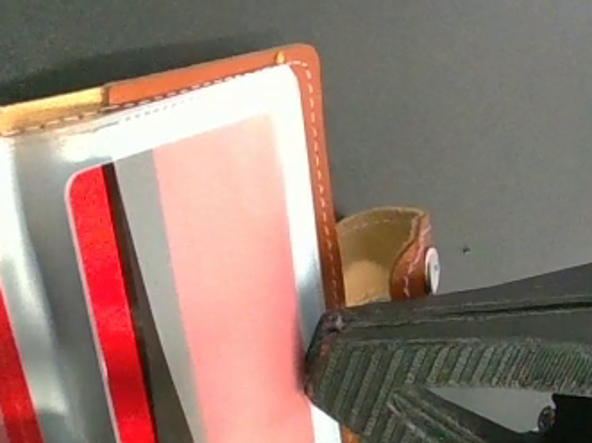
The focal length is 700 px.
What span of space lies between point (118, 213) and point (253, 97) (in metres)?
0.037

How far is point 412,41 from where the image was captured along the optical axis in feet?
0.652

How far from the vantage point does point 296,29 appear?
5.92 inches

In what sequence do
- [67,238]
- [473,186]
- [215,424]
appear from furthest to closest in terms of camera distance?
[473,186] → [215,424] → [67,238]

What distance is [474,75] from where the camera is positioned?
240mm

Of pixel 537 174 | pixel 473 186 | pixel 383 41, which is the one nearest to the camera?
pixel 383 41

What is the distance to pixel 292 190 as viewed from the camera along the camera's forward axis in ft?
0.430

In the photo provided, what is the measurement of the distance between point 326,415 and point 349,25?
3.56 inches

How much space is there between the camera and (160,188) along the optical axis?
0.101 m

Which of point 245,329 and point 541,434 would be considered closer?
point 245,329

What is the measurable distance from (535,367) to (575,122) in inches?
10.28

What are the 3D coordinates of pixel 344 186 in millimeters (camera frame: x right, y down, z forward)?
(11, -8, 167)

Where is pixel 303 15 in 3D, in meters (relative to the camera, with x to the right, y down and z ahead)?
(0.001, -0.044, 0.153)

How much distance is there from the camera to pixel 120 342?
0.095 meters

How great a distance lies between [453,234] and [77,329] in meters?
0.154

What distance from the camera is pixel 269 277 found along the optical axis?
0.410 feet

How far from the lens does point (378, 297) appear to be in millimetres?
154

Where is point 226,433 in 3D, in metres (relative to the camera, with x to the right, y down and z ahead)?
(-0.012, 0.035, 0.114)

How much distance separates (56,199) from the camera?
8.7 centimetres

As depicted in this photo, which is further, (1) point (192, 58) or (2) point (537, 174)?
(2) point (537, 174)

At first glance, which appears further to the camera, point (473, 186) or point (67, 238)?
point (473, 186)
